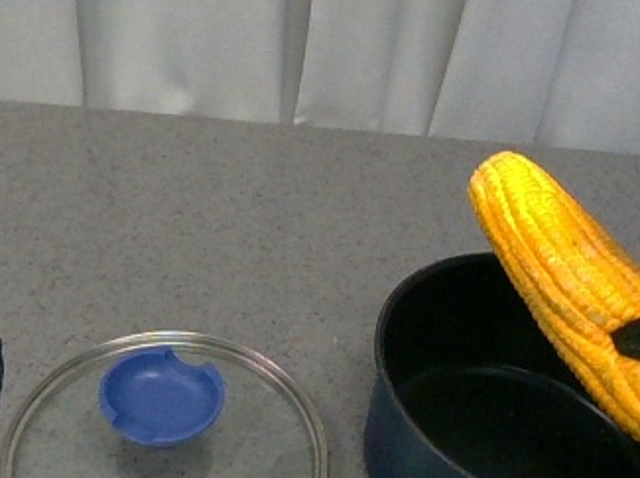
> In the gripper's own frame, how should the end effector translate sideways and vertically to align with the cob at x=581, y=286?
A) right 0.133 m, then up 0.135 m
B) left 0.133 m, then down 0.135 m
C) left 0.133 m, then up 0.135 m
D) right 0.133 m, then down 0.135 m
D)
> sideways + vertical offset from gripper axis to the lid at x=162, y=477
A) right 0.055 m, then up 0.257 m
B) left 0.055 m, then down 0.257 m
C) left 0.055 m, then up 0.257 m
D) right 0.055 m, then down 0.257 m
B)
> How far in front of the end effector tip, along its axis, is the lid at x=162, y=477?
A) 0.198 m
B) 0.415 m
A)
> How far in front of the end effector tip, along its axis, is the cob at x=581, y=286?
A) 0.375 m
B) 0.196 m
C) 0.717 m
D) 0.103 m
B)
